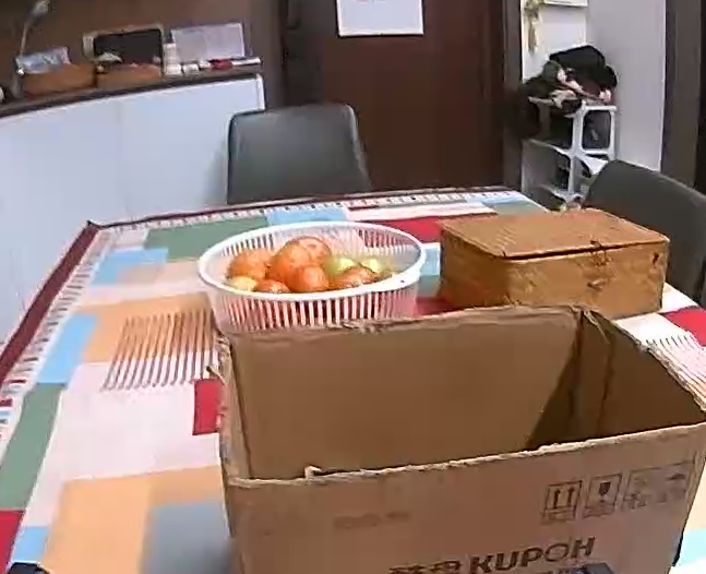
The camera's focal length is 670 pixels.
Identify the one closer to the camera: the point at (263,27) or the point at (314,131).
The point at (314,131)
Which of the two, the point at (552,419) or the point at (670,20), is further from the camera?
The point at (670,20)
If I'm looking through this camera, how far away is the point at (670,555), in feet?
Approximately 1.0 feet
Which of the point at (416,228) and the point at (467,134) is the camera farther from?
The point at (467,134)
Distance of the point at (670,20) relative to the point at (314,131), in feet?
Approximately 3.9 feet
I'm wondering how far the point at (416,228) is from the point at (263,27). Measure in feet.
Approximately 4.7 feet
